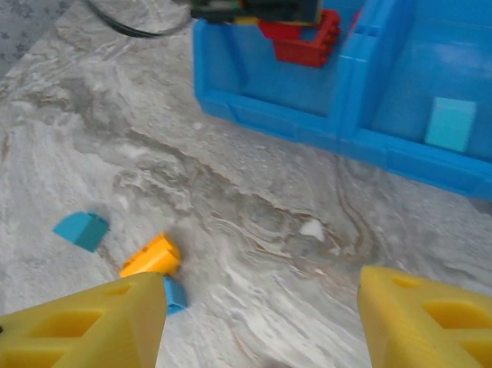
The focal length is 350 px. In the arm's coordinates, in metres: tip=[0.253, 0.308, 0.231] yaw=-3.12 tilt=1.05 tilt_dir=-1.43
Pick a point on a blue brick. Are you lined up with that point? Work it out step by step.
Blue brick: at (85, 228)
Spot straight below the gripper: (322, 352)
Error right in the image ~ -0.208 m
Error up in the image ~ 0.106 m
Image right, in the arm's axes = (cos(yaw), sin(yaw)) = (cos(-3.12), sin(-3.12)) = (-1.000, -0.022)
Image up, in the arm's axes = (-sin(yaw), cos(yaw)) = (0.022, -1.000)
Move = error right * image right + error up * image up = -0.208 * (-1.000, -0.022) + 0.106 * (0.022, -1.000) = (0.210, -0.101) m
New position = tip + move = (0.253, 0.308) + (0.210, -0.101) = (0.463, 0.207) m
Distance to move = sqrt(0.210**2 + (-0.101)**2) = 0.233 m
Lined up (within 0.02 m)? 0.233 >= 0.02, so no
